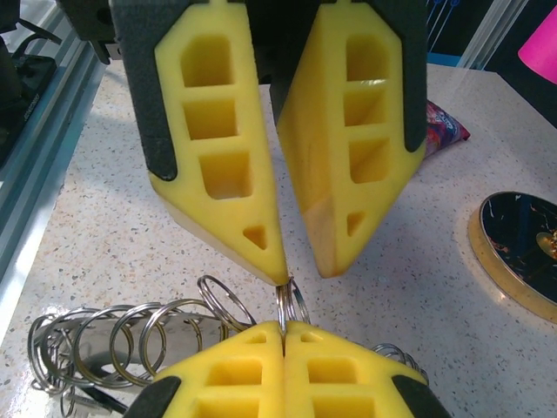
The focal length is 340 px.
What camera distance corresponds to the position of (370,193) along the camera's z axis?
83 mm

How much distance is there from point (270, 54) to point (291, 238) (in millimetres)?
213

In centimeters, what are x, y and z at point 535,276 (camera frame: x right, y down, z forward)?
(23.4, 5.8, 30.8)

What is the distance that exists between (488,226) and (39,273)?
400 mm

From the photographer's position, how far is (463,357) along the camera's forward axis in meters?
0.266

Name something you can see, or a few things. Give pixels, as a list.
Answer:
- ring (292, 301)

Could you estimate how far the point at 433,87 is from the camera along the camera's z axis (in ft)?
1.912

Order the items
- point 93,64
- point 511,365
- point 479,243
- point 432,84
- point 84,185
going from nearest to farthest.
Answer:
point 511,365
point 84,185
point 479,243
point 93,64
point 432,84

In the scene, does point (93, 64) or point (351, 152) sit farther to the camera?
point (93, 64)

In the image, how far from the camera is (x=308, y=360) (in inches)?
2.76

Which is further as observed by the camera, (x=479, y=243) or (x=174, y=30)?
(x=479, y=243)

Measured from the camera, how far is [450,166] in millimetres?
435

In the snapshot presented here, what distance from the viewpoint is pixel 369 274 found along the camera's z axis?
303 millimetres

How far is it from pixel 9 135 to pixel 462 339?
450 millimetres

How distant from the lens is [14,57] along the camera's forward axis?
1.332 feet

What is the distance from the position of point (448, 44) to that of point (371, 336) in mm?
691

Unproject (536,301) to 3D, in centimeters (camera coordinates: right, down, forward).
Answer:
(22.8, 7.9, 29.9)

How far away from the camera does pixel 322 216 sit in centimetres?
8.9
